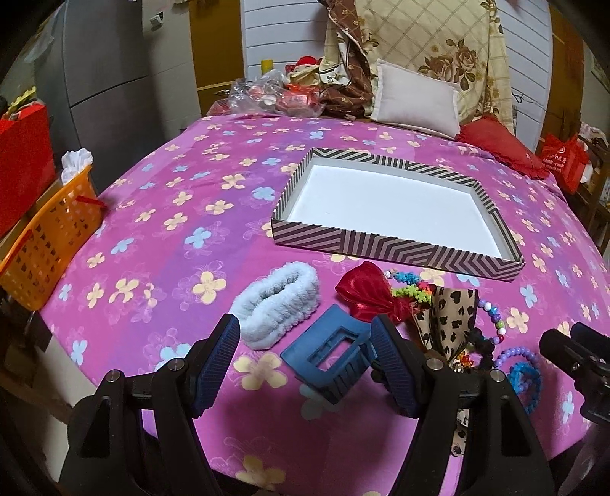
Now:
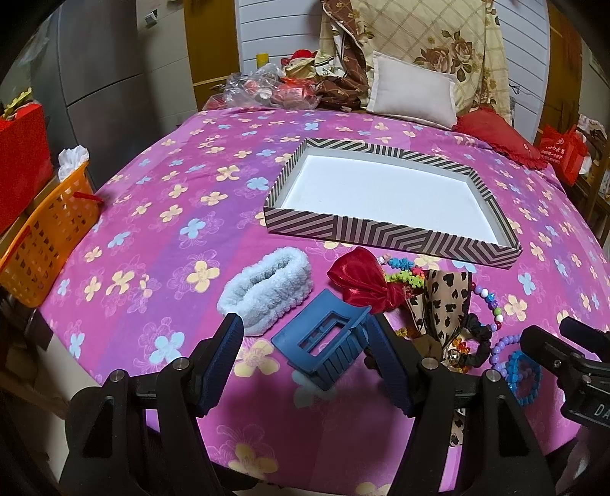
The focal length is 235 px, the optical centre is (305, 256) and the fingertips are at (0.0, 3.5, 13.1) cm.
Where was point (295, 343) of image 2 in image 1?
[304, 358]
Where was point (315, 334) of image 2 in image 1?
[324, 349]
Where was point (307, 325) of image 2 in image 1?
[316, 340]
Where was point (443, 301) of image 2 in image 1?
[450, 317]
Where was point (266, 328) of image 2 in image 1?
[274, 342]
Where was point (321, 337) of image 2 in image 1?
[329, 351]
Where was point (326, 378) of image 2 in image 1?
[335, 393]
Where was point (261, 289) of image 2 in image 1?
[271, 304]
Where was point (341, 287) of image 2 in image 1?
[348, 301]
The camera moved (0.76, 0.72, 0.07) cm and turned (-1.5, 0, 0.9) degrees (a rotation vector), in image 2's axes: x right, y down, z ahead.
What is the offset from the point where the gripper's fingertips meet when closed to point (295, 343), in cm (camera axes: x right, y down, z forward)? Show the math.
Match in image 1: (304, 358)
Lens distortion: small
With the camera's turn undone = (304, 358) rotated by (1.5, 0, -0.9) degrees = (306, 351)
Shift in x = 306 - 295 = 11 px
Pixels from centre = 306 - 305 = 1 px
Depth = (focal length × move right - pixels from centre × move ahead) / shift = (235 × 0.76 - 1 × 0.07) / 11 = (178.6 - 0.07) / 11 = 178.53 / 11 = 16.2 cm
Right of the camera ≈ -0.7 cm
Down from the camera ≈ 6.4 cm
From the fingertips = (right, down, depth) - fingertips = (-0.7, 6.4, 16.2) - (0.0, 3.5, 13.1) = (-0.7, 2.9, 3.1) cm
Between the fingers? no
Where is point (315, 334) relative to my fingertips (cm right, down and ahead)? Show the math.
Match in image 1: (324, 349)
Lens distortion: small
With the camera's turn undone = (324, 349) rotated by (1.5, 0, -0.9) degrees = (325, 342)
Shift in x = 325 - 315 = 10 px
Pixels from centre = 325 - 305 = 20 px
Depth = (focal length × move right - pixels from centre × move ahead) / shift = (235 × 0.76 - 20 × 0.07) / 10 = (178.6 - 1.4) / 10 = 177.2 / 10 = 17.7 cm
Right of the camera ≈ 0.8 cm
Down from the camera ≈ 6.1 cm
From the fingertips = (right, down, depth) - fingertips = (0.8, 6.1, 17.7) - (0.0, 3.5, 13.1) = (0.8, 2.6, 4.6) cm
Between the fingers? no
